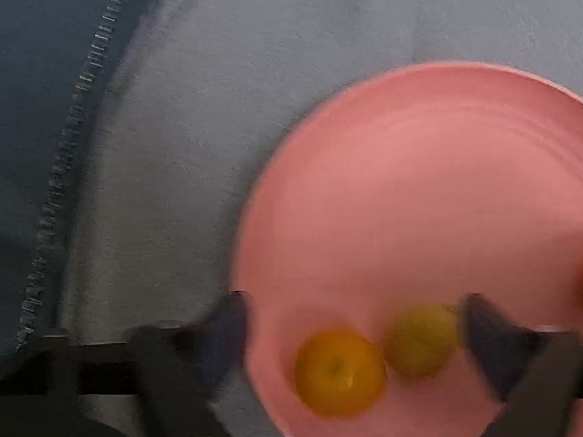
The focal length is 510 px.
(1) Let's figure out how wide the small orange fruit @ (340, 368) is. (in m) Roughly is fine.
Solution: 0.04 m
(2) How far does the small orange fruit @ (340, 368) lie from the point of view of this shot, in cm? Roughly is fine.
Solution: 19 cm
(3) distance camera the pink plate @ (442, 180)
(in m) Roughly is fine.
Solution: 0.23 m
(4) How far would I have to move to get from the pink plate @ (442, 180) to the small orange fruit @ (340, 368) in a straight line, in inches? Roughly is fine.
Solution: 4 in
